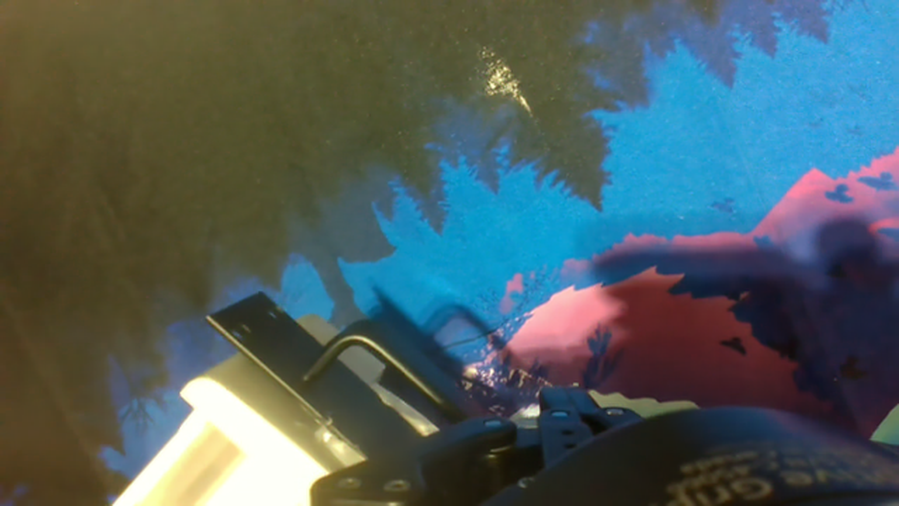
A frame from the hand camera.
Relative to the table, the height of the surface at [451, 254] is 0 mm.
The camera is 356 mm above the table.
